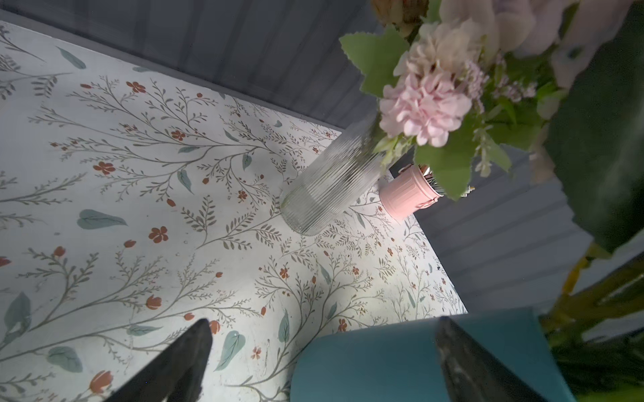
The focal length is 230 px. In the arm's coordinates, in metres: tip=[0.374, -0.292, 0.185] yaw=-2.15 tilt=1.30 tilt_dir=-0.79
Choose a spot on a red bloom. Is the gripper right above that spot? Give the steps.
Red bloom: at (106, 168)
Going straight down, the gripper lands at: (202, 378)
Gap right in the image ≈ -0.146 m
Gap up in the image ≈ 0.145 m
Image right, in the arm's axes = (cos(yaw), sin(yaw)) = (cos(-2.15), sin(-2.15)) = (-0.547, -0.837)
Image up, in the arm's axes = (-sin(yaw), cos(yaw)) = (0.837, -0.547)
Move = gap right * image right + gap up * image up = -0.146 * (-0.547, -0.837) + 0.145 * (0.837, -0.547) = (0.201, 0.043) m
Target = tip + move = (0.374, -0.292) + (0.201, 0.043) = (0.575, -0.249) m
Distance to move = sqrt(0.201^2 + 0.043^2) = 0.206 m
Lined up (within 0.02 m)? 0.206 >= 0.02, so no
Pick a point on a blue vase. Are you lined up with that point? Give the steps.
Blue vase: at (381, 363)
Going straight down, the gripper lands at: (202, 378)
Gap right in the image ≈ 0.094 m
Gap up in the image ≈ 0.004 m
Image right, in the arm's axes = (cos(yaw), sin(yaw)) = (cos(-2.15), sin(-2.15)) = (-0.547, -0.837)
Image up, in the arm's axes = (-sin(yaw), cos(yaw)) = (0.837, -0.547)
Move = gap right * image right + gap up * image up = 0.094 * (-0.547, -0.837) + 0.004 * (0.837, -0.547) = (-0.048, -0.081) m
Target = tip + move = (0.374, -0.292) + (-0.048, -0.081) = (0.326, -0.373) m
Distance to move = sqrt((-0.048)^2 + (-0.081)^2) = 0.094 m
Lined up (within 0.02 m)? 0.094 >= 0.02, so no
